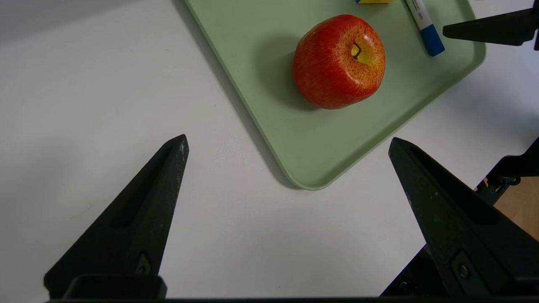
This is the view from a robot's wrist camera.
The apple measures three inches across.
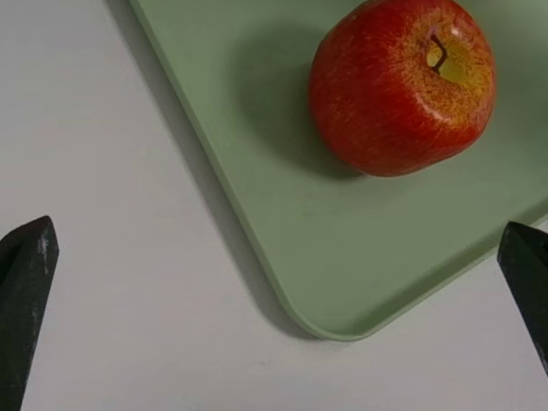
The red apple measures three inches across.
